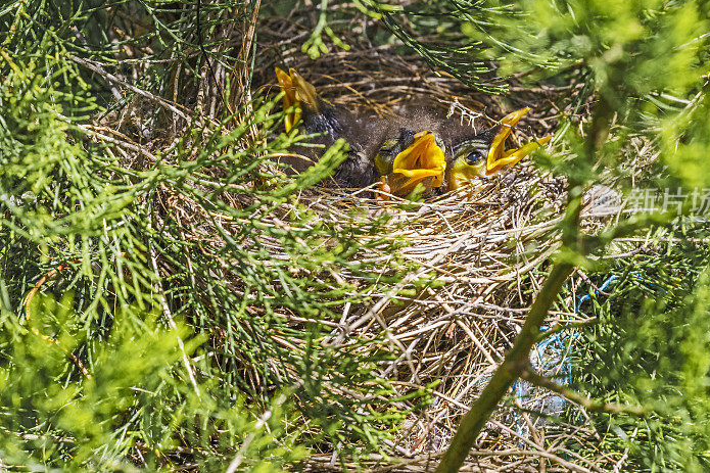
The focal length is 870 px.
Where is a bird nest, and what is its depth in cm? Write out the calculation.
Position in the image: (443, 254)
Endpoints: (364, 49), (514, 469)
Size in the image = sqrt((514 - 364)^2 + (469 - 49)^2) = 446 px
Actual size ≈ 15.0 cm
Depth = focal length * actual size / size in the image = 870 * 15.0 / 446 = 29.3 cm
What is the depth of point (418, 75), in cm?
42.5
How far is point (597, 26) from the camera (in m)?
0.18
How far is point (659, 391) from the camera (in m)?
0.20
